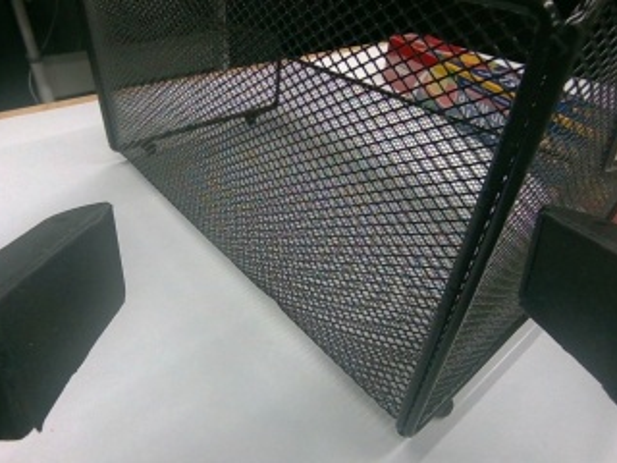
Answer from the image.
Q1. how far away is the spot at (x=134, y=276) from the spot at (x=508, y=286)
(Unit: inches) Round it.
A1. 8 inches

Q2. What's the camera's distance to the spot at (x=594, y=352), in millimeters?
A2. 75 millimeters

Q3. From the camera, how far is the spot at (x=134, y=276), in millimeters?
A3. 236 millimeters

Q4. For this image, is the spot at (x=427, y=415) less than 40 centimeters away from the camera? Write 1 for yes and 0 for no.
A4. 1

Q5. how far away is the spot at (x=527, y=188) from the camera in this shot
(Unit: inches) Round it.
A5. 4 inches

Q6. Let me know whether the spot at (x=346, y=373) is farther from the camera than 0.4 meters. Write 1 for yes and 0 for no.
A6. 0

